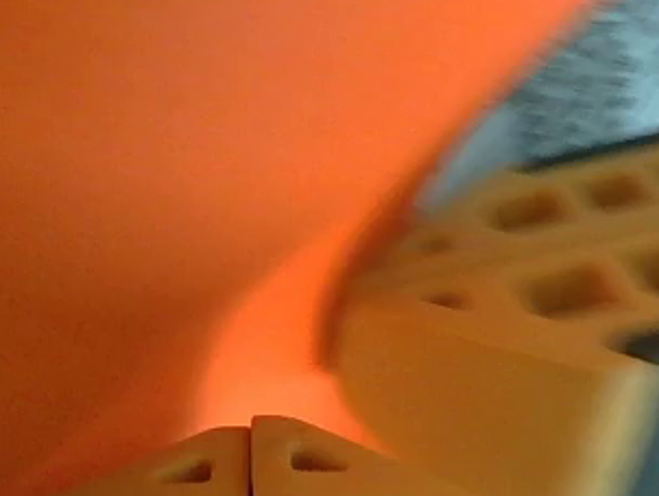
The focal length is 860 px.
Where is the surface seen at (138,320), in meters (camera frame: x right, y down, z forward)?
(-0.019, 0.007, 0.087)

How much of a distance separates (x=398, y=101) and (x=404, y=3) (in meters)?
0.014

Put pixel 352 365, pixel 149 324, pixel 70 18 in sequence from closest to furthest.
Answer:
pixel 70 18
pixel 149 324
pixel 352 365

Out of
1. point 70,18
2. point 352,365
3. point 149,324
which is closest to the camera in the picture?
point 70,18

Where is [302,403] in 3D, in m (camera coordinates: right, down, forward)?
(-0.004, 0.021, 0.120)

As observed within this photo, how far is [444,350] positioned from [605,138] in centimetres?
9.8

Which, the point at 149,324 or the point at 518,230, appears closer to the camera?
the point at 149,324

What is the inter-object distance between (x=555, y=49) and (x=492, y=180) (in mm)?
35

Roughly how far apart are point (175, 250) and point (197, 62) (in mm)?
20

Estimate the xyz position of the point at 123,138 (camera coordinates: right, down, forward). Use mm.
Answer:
(-19, -10, 77)

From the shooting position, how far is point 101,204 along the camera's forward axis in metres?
0.077

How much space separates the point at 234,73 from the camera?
88 mm

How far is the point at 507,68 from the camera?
0.455 feet

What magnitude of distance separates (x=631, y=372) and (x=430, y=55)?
0.161 ft

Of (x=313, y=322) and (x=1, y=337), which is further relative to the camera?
(x=313, y=322)

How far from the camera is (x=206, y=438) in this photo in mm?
87

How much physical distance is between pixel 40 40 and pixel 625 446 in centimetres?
7.2

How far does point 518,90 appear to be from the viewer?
0.475 feet

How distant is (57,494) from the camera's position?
77mm

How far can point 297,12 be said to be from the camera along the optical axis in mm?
92

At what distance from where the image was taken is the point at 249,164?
9.4 centimetres

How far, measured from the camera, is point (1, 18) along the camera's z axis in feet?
0.203
